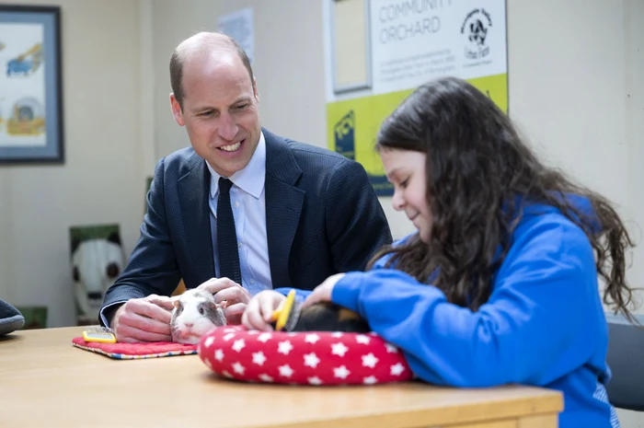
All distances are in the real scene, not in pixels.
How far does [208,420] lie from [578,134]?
1.86 meters

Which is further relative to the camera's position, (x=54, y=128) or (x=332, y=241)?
(x=54, y=128)

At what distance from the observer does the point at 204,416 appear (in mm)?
1042

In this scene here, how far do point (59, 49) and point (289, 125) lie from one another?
2.27m

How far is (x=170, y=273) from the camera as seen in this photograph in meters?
2.30

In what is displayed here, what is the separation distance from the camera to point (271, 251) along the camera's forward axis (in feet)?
7.20

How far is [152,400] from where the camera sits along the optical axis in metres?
1.16

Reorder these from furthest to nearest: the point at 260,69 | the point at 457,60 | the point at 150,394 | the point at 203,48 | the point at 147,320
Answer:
1. the point at 260,69
2. the point at 457,60
3. the point at 203,48
4. the point at 147,320
5. the point at 150,394

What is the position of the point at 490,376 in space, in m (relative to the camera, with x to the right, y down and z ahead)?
(0.23, 0.22, 1.14)

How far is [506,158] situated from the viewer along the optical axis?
4.51 ft

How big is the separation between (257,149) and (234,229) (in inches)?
9.5

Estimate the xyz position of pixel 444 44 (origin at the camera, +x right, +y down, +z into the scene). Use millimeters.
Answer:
(461, -635, 3123)

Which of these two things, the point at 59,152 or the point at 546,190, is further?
the point at 59,152

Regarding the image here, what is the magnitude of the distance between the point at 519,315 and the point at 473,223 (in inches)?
8.8

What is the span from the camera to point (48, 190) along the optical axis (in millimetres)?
5648

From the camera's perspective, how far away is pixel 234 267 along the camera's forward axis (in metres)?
2.18

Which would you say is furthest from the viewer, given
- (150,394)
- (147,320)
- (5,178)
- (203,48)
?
(5,178)

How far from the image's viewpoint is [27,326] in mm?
5414

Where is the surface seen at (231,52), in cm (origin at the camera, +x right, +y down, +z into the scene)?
(-24, -43, 223)

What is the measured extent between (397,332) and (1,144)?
4.98m

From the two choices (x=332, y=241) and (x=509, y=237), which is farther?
(x=332, y=241)

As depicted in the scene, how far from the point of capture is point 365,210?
7.24 feet

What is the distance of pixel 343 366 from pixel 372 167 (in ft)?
8.08
